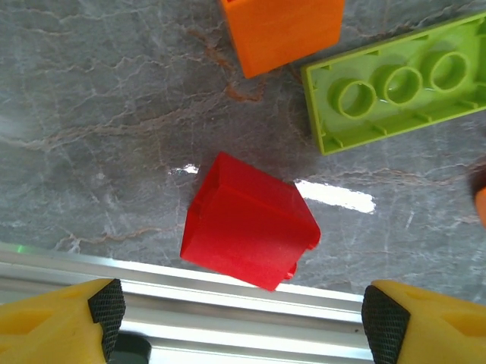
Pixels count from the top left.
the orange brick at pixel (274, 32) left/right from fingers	right 0.8 cm
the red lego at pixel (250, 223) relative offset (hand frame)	right 0.2 cm, then up 1.8 cm, then forward 1.3 cm
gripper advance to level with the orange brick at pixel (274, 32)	2.2 cm
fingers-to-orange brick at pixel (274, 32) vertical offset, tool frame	up 7.4 cm
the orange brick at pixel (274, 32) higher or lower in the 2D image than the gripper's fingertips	higher
